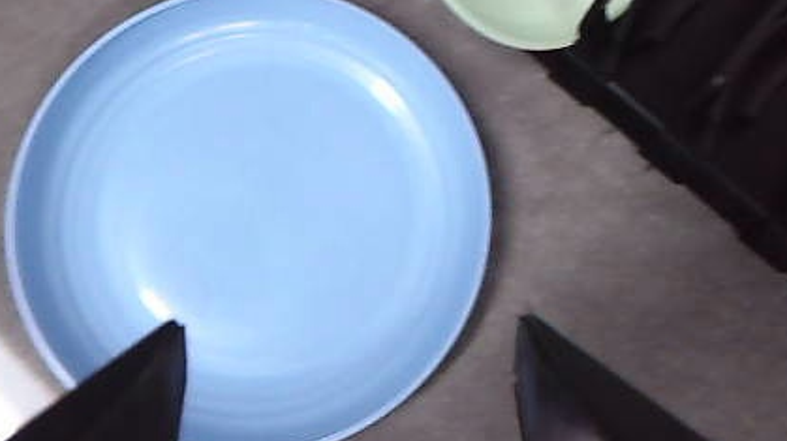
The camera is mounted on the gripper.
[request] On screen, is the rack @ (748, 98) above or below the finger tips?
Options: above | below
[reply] above
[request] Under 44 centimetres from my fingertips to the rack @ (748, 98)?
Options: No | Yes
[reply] Yes
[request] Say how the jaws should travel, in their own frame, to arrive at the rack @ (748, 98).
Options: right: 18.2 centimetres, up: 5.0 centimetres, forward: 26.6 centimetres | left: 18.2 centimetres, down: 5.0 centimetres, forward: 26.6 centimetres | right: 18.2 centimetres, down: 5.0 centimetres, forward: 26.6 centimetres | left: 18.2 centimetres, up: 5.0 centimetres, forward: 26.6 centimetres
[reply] right: 18.2 centimetres, down: 5.0 centimetres, forward: 26.6 centimetres
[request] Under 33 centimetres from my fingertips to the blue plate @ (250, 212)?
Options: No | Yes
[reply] Yes
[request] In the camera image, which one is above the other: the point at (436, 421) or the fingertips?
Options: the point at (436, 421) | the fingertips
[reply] the fingertips
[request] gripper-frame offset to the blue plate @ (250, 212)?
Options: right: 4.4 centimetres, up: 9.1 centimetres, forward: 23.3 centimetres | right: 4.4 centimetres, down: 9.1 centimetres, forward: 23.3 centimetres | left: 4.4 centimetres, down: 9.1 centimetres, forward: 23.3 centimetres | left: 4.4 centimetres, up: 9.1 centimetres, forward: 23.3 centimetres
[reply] left: 4.4 centimetres, down: 9.1 centimetres, forward: 23.3 centimetres
